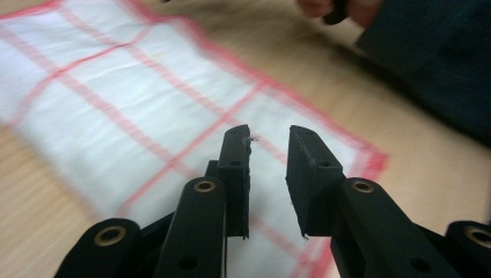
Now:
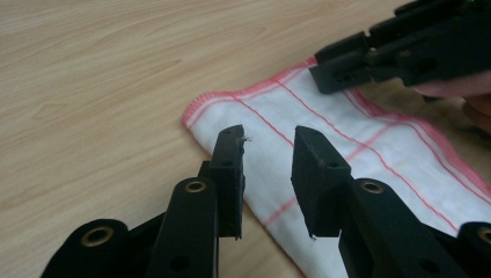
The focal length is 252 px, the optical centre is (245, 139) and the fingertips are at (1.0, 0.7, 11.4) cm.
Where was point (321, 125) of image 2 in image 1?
[81, 37]
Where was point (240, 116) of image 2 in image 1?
out of view
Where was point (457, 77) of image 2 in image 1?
out of view
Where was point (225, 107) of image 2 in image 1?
out of view
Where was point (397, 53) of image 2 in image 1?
out of view
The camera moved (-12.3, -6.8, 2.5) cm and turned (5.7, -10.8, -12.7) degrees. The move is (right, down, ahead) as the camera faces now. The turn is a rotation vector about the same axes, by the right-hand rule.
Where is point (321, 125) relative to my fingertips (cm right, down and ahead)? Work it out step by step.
Match in image 1: (81, 37)
Lens distortion: small
With the camera's turn undone = (81, 37) rotated by (-5.7, 10.8, 12.7) degrees = (166, 48)
Shift in x = 166 − 321 = -155 px
Pixels from centre = 166 − 245 = -79 px
Depth = (focal length × move right − pixels from centre × move ahead) / shift = (252 × (-12.3) − (-79) × 2.5) / (-155) = (-3099.6 − (-197.5)) / (-155) = -2902.1 / (-155) = 18.7 cm
Right of the camera = (x − centre x) × depth / focal length = (321 − 245) × 18.7 / 252 = 5.6 cm
Down from the camera = (y − centre y) × depth / focal length = (125 − 139) × 18.7 / 252 = -1.0 cm
From the fingertips = (right, down, depth) − fingertips = (5.6, -1.0, 18.7) − (1.0, 0.7, 11.4) = (4.6, -1.7, 7.3) cm
Between the fingers? no
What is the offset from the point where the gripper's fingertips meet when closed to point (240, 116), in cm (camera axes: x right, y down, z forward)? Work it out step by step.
Match in image 1: out of view, so can't triangulate
Depth ≈ 16.6 cm
Right of the camera = (x − centre x) × depth / focal length = (240 − 245) × 16.6 / 252 = -0.3 cm
Down from the camera = (y − centre y) × depth / focal length = (116 − 139) × 16.6 / 252 = -1.5 cm
From the fingertips = (right, down, depth) − fingertips = (-0.3, -1.5, 16.6) − (1.0, 0.7, 11.4) = (-1.3, -2.2, 5.2) cm
Between the fingers? no
